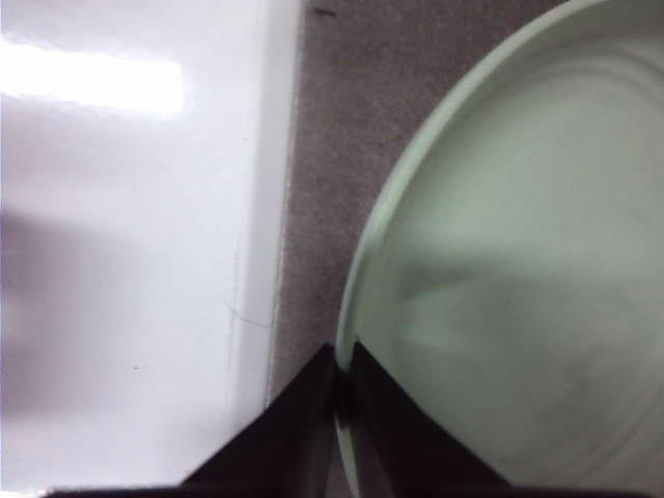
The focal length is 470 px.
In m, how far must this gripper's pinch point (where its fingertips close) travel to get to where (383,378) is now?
0.025

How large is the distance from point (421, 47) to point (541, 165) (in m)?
0.078

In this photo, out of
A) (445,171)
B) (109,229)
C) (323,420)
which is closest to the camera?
(323,420)

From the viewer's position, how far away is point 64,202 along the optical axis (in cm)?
18.5

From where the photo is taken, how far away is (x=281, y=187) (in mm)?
194

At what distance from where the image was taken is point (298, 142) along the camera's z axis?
0.633 ft

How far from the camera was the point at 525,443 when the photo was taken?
6.66 inches

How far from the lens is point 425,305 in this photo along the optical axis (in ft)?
0.492

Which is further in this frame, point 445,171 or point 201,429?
point 201,429

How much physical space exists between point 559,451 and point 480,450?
0.033m

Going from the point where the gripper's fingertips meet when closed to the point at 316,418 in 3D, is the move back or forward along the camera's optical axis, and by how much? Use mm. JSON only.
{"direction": "back", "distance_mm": 37}

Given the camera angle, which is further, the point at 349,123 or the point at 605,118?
the point at 349,123

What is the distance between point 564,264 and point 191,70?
0.157 metres

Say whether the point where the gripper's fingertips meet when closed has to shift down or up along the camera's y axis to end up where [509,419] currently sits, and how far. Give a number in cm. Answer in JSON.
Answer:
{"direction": "down", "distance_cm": 3.2}

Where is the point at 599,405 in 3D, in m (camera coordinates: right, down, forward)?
(0.097, 0.059, 0.176)

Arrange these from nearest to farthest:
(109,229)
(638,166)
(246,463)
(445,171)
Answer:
(246,463) < (445,171) < (638,166) < (109,229)

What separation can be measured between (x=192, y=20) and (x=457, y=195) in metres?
0.124

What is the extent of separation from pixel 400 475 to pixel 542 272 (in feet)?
0.375

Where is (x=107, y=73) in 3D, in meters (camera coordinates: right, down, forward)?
(-0.090, -0.067, 0.181)

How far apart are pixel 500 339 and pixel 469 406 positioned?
25 millimetres

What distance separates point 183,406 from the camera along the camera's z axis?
0.201 metres

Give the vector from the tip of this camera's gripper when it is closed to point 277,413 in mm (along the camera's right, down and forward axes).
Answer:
(-12, 1, -37)

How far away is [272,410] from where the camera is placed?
0.286 feet

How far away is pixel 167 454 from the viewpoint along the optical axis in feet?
0.664

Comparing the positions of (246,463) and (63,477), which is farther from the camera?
(63,477)

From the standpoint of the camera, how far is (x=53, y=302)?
189 mm

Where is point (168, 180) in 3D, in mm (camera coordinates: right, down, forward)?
(-69, -27, 189)
